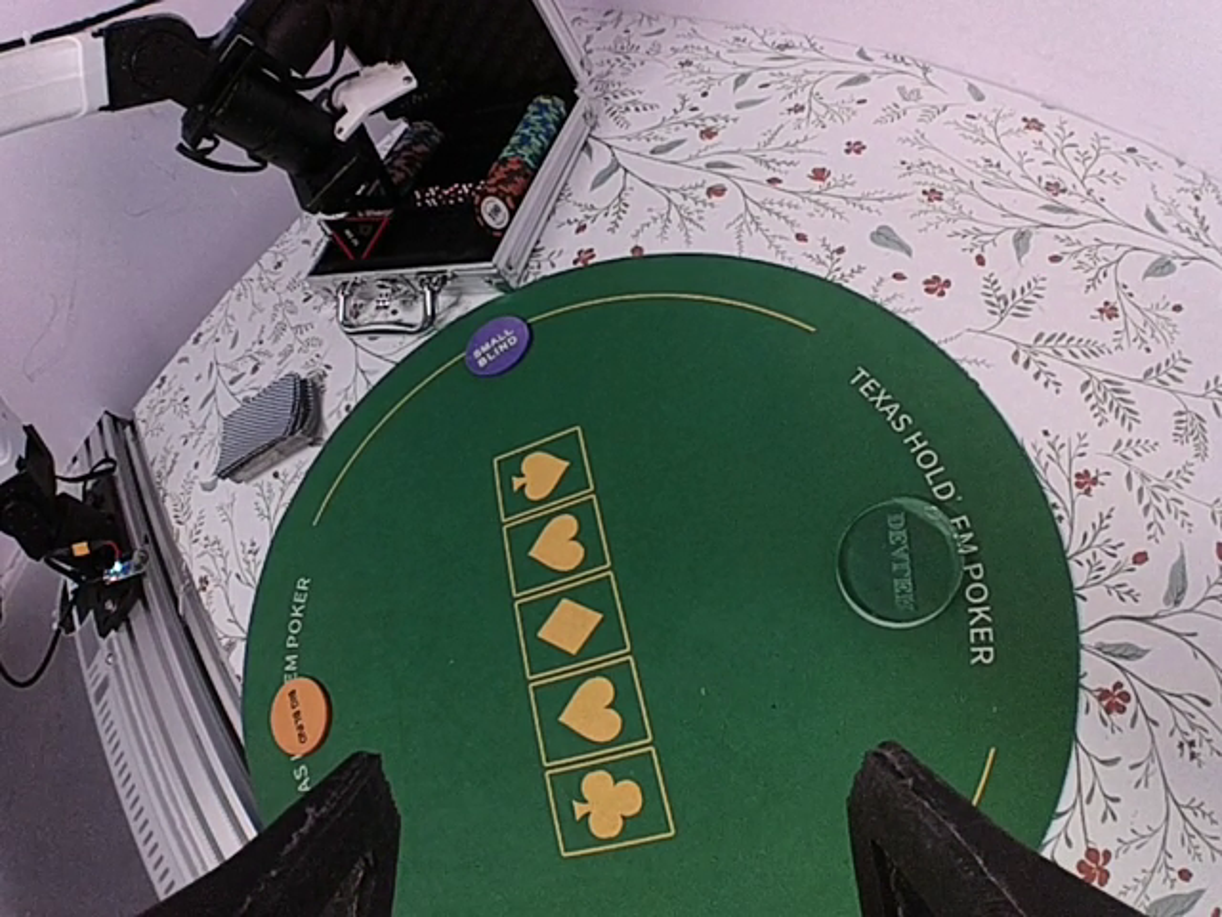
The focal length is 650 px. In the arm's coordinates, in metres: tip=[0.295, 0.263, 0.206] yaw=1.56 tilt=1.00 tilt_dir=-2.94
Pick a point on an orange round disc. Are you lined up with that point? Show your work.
Orange round disc: at (298, 707)
Going straight down, the gripper lands at: (762, 784)
Gap right in the image ~ -0.265 m
Gap up in the image ~ 0.041 m
Image right, in the arm's axes = (cos(yaw), sin(yaw)) = (cos(1.56), sin(1.56)) = (0.011, 1.000)
Image up, in the arm's axes = (-sin(yaw), cos(yaw)) = (-1.000, 0.011)
Move = gap right * image right + gap up * image up = -0.265 * (0.011, 1.000) + 0.041 * (-1.000, 0.011) = (-0.044, -0.265) m
New position = tip + move = (0.295, 0.263) + (-0.044, -0.265) = (0.251, -0.002) m
Length of the move = sqrt((-0.044)**2 + (-0.265)**2) = 0.269 m
Lined up (within 0.02 m)? 0.269 >= 0.02, so no
